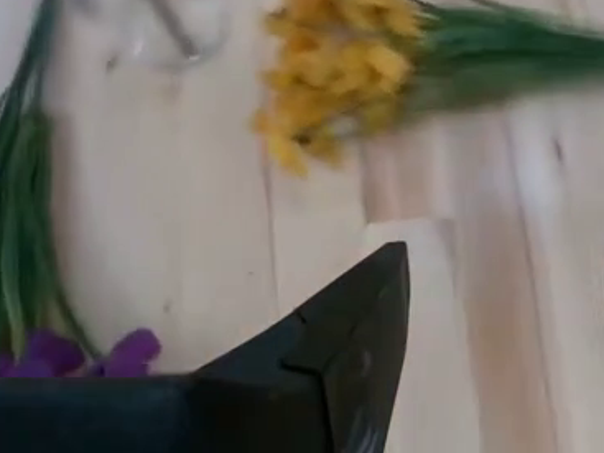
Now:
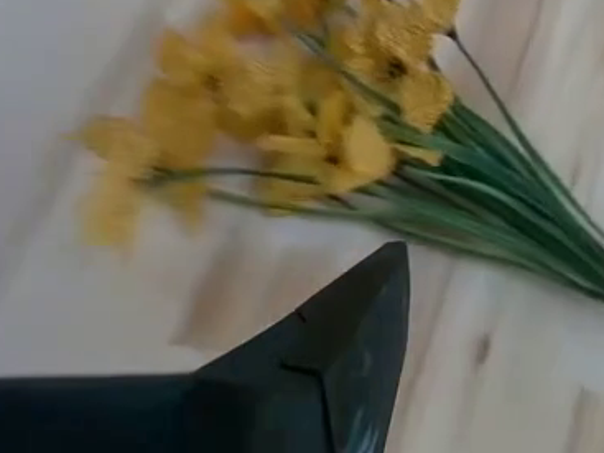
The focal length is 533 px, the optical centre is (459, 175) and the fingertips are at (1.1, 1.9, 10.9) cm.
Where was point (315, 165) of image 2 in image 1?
[370, 86]
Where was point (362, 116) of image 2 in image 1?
[375, 46]
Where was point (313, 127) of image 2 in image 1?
[350, 66]
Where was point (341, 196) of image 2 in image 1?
[399, 103]
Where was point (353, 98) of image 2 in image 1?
[365, 40]
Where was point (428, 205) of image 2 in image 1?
[456, 76]
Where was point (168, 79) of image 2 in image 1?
[279, 93]
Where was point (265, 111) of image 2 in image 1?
[327, 75]
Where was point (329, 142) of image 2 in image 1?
[365, 68]
